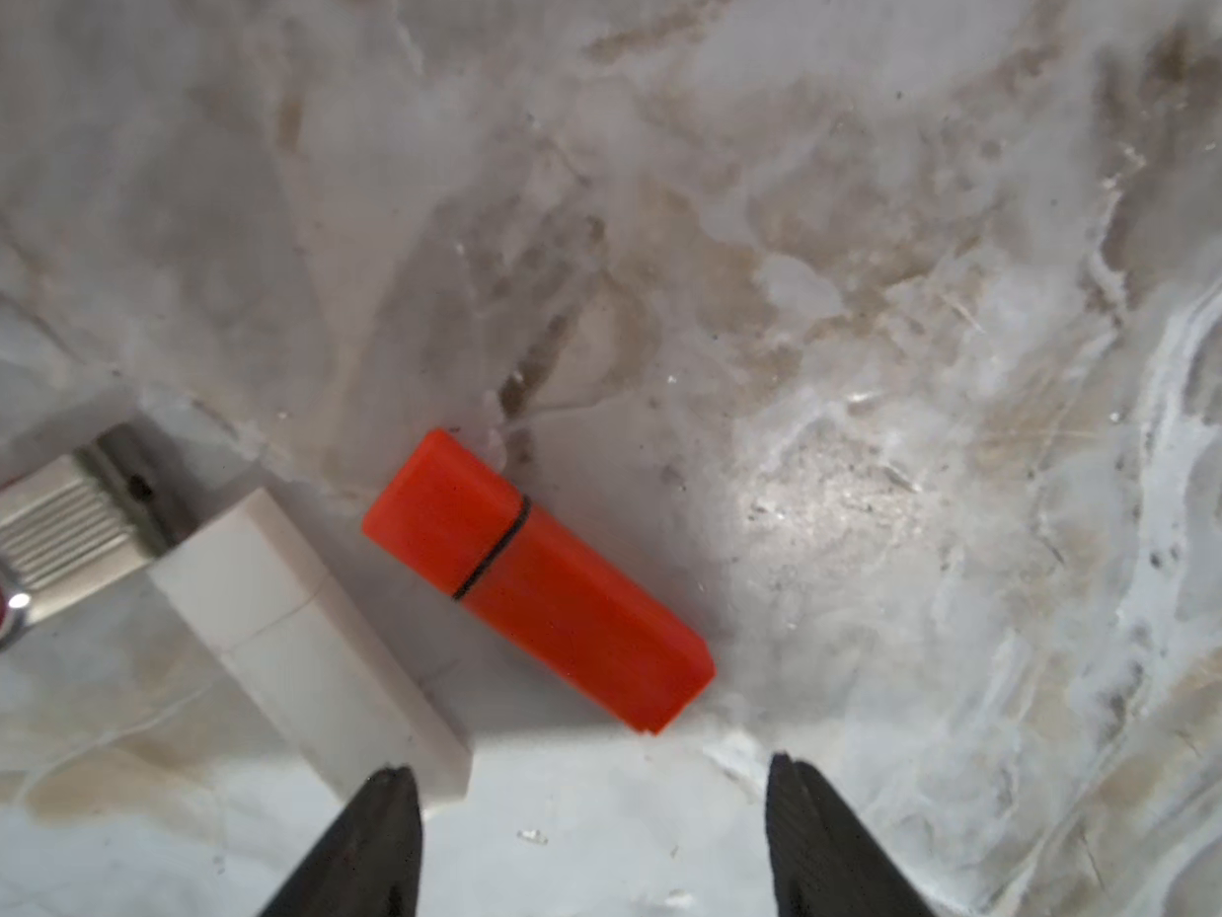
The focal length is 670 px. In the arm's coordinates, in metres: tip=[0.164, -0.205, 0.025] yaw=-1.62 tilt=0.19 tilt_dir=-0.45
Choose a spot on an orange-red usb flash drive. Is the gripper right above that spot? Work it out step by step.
Orange-red usb flash drive: at (453, 519)
Spot straight below the gripper: (591, 714)
Offset right in the image ≈ -0.019 m
Offset up in the image ≈ 0.038 m
Image right, in the arm's axes = (cos(yaw), sin(yaw)) = (cos(-1.62), sin(-1.62)) = (-0.049, -0.999)
Image up, in the arm's axes = (-sin(yaw), cos(yaw)) = (0.999, -0.049)
Move = offset right * image right + offset up * image up = -0.019 * (-0.049, -0.999) + 0.038 * (0.999, -0.049) = (0.039, 0.017) m
Target = tip + move = (0.164, -0.205) + (0.039, 0.017) = (0.203, -0.188) m
Length of the move = sqrt(0.039^2 + 0.017^2) = 0.043 m
Lined up (within 0.02 m)? 0.043 >= 0.02, so no
